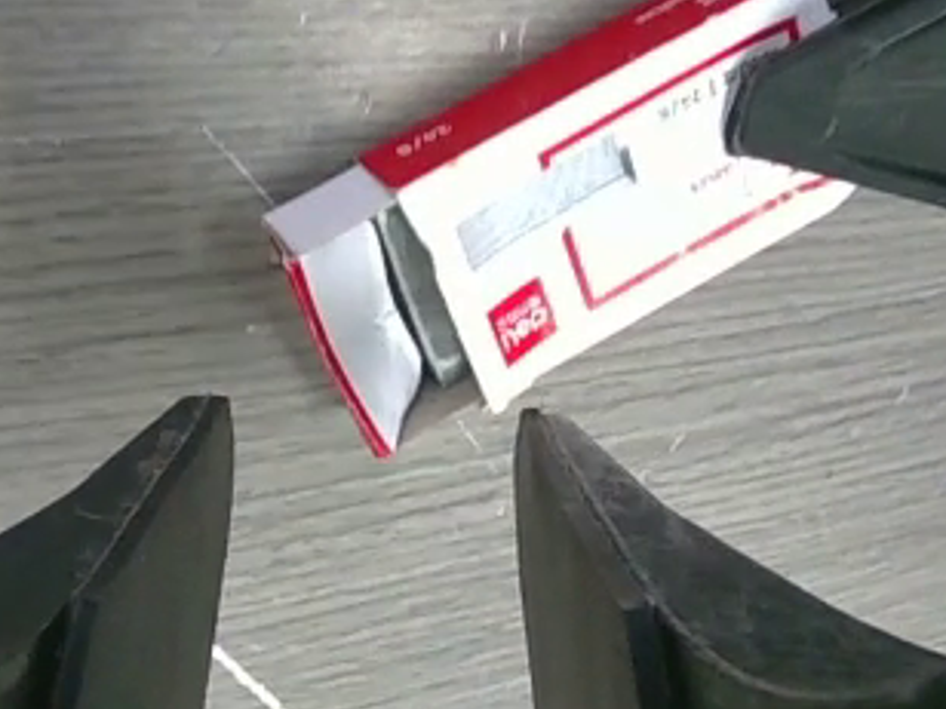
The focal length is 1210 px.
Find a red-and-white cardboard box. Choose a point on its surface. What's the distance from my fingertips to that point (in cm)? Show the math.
Where the fingertips would meet: at (366, 427), depth ≈ 14.9 cm
Red-and-white cardboard box: at (578, 191), depth ≈ 16.3 cm
Forward = object depth − fingertip depth = 16.3 − 14.9 = 1.4 cm
Right of the fingertips ≈ 2.9 cm
Down from the fingertips ≈ -3.0 cm
Straight-line distance = √(forward² + right² + down²) = √(1.4² + 2.9² + (-3.0)²) = 4.4 cm
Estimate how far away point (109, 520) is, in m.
0.103
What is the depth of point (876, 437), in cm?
22.7
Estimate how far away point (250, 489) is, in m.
0.179
